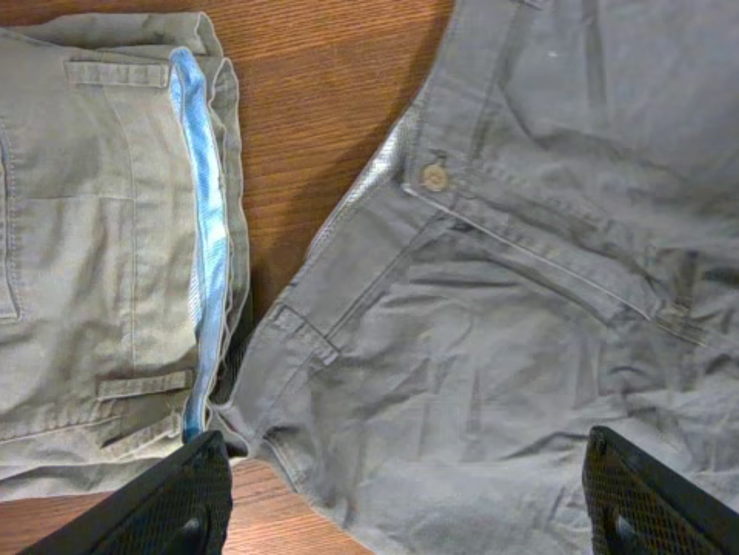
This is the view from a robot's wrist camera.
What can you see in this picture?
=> I can see a dark grey garment, a folded beige-grey garment with a blue strip, a wooden surface and two dark gripper fingers.
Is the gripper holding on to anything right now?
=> No, its dark fingers are open and don't appear to be gripping anything.
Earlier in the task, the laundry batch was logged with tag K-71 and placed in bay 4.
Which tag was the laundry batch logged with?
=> The laundry batch was logged with tag K-71.
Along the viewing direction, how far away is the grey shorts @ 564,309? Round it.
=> About 30 cm.
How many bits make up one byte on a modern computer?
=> Eight bits
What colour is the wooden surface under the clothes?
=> The wooden surface is brown.
